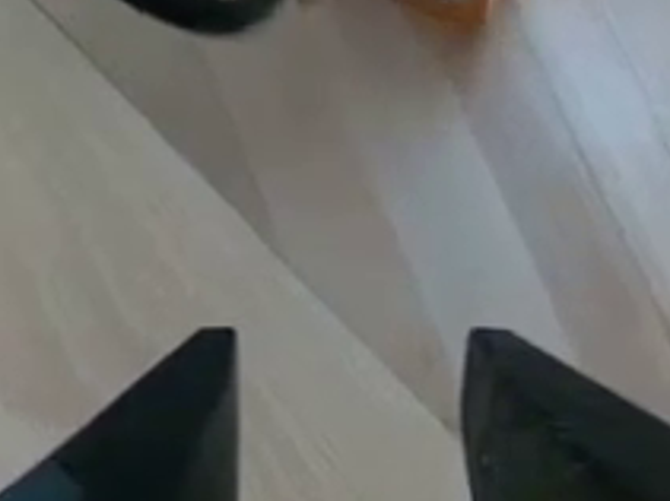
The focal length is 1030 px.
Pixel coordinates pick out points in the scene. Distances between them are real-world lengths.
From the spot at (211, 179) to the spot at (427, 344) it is 4.3 in.
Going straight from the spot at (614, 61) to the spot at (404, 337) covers 5.3 in.
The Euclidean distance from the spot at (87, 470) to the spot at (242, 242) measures 7.6 in.
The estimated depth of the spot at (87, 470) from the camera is 2.8 in.
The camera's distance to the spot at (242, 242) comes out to 10.4 in.
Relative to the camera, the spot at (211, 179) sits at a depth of 16.4 in.
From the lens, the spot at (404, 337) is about 15.7 in away.
